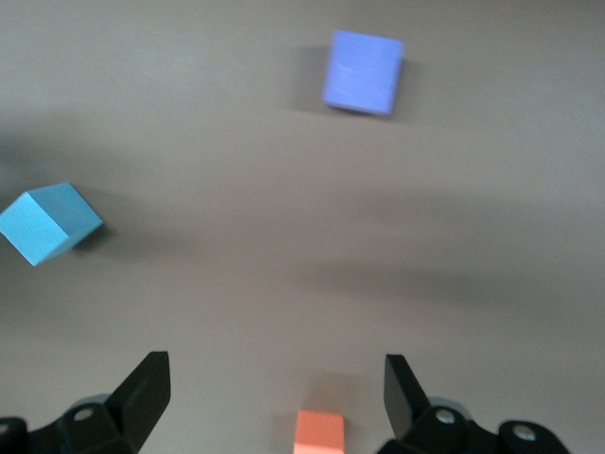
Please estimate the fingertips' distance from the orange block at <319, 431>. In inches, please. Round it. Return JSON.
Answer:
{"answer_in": 14}
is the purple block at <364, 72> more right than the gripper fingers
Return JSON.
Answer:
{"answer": true}
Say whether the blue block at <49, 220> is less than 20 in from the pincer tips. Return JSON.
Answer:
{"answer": true}
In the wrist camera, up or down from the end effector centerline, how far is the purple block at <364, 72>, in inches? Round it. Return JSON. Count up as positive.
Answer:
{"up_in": 7}
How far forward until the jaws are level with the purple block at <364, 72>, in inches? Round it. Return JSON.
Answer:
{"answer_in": 7}
